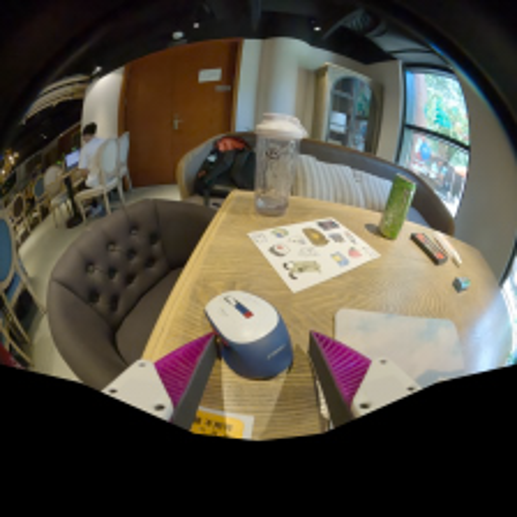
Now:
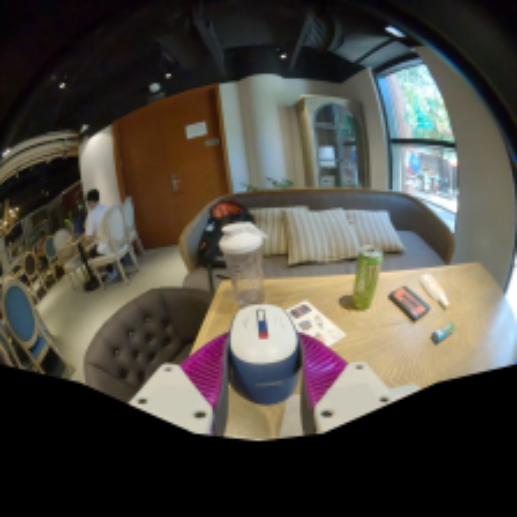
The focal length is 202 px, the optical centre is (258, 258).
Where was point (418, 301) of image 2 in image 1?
[438, 249]
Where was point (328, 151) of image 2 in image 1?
[341, 117]
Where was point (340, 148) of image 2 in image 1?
[352, 119]
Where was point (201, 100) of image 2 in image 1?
[222, 49]
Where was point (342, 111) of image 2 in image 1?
[362, 88]
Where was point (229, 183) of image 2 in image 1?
[233, 128]
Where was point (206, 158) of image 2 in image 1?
[214, 102]
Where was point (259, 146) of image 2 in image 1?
[271, 99]
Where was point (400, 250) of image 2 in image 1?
hidden
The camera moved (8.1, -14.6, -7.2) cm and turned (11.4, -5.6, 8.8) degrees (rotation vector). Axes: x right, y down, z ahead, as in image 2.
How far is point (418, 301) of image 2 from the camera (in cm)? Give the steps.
Same point in image 1: (438, 249)
Lens distortion: too large to triangulate
Estimated depth: about 40.3 cm
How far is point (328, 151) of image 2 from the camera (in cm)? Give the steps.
Same point in image 1: (341, 117)
Lens distortion: too large to triangulate
Estimated depth: about 223.5 cm
